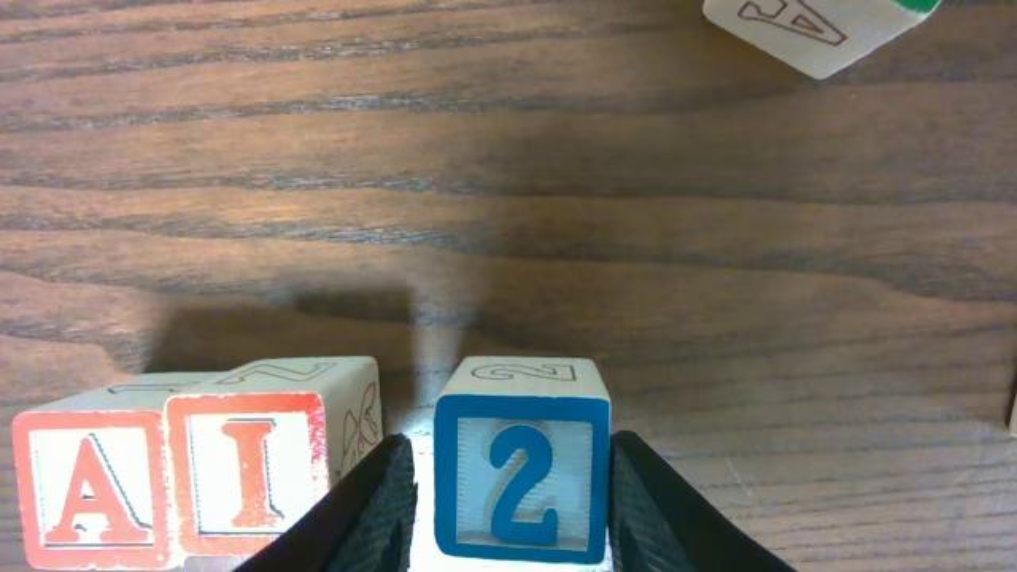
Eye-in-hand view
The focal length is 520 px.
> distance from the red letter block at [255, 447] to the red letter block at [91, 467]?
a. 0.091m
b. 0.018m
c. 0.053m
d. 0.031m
d
